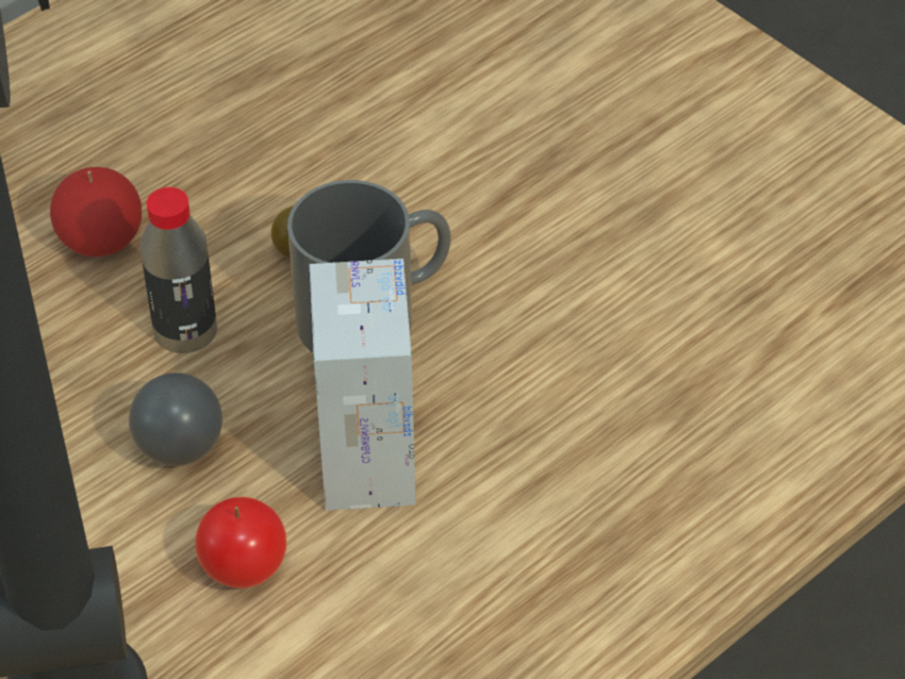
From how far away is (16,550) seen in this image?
4.244ft

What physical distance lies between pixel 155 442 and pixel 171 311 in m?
0.121

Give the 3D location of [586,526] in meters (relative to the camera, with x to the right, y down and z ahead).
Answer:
(0.095, 0.132, 1.588)

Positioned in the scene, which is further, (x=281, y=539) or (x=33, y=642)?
(x=281, y=539)

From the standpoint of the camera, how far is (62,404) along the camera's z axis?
1664 mm

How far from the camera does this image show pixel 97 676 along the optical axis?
1.423 m

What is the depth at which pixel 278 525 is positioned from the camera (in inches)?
60.42

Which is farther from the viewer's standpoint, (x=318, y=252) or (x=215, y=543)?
(x=318, y=252)

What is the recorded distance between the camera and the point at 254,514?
5.008 feet

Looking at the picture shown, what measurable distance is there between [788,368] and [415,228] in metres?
0.316

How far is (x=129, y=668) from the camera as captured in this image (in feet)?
4.827

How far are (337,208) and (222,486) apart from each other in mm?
227

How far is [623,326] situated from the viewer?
1712mm

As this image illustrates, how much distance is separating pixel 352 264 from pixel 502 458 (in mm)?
198

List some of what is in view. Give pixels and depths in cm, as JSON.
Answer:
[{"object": "bottle", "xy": [177, 273], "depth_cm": 163.1}]

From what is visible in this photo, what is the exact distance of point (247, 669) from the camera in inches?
59.52

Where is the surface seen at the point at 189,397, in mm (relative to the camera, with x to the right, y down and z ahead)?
(-185, 41, 1585)

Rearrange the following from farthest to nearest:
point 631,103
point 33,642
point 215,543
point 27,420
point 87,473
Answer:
point 631,103 → point 87,473 → point 215,543 → point 33,642 → point 27,420
